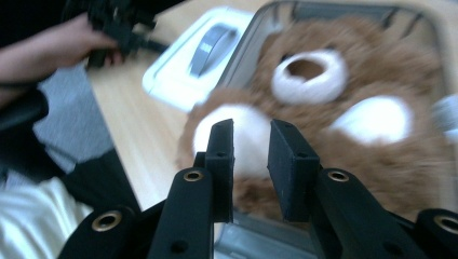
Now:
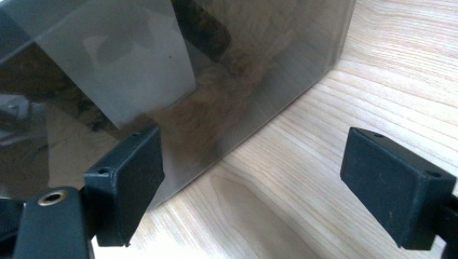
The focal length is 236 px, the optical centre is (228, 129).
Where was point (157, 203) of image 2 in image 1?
hidden
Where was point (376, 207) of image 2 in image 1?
on the gripper
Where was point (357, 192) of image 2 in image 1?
on the gripper
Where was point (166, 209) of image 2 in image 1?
hidden
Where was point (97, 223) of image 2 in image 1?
on the gripper
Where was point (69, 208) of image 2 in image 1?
on the gripper
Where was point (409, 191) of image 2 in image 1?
on the gripper
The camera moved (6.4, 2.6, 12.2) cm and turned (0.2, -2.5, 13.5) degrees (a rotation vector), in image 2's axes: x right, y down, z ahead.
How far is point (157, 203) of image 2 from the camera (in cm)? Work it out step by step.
In image 1: hidden, so can't triangulate
Depth by eye ≈ 15.1 cm
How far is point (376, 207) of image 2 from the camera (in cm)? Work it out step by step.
In image 1: it moves with the camera, so can't triangulate
Depth by eye ≈ 7.9 cm
